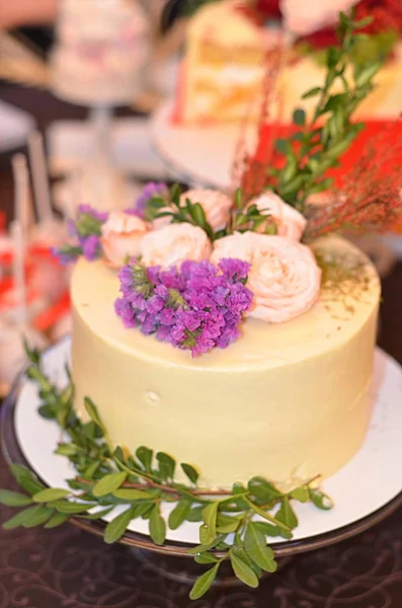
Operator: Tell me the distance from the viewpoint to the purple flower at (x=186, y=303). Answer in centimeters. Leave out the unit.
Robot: 79.5
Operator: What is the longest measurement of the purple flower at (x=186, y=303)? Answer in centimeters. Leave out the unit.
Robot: 8.0
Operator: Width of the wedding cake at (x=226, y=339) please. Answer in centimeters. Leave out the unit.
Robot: 20.2
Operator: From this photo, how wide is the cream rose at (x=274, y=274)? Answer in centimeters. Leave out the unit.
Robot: 6.6
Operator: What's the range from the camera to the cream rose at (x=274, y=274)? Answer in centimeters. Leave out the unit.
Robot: 82.1
